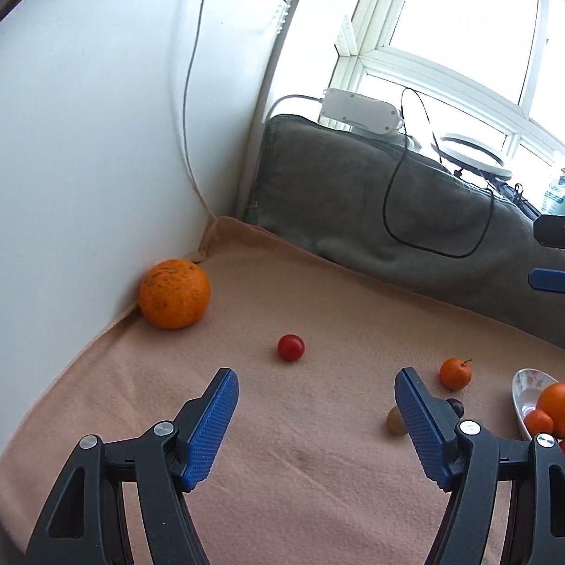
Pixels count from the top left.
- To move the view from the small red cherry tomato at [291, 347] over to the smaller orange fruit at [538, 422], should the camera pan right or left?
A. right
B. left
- A.
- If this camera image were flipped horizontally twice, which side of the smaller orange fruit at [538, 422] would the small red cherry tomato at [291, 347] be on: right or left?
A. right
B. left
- B.
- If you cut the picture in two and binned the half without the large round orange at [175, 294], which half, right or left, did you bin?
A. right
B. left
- A.
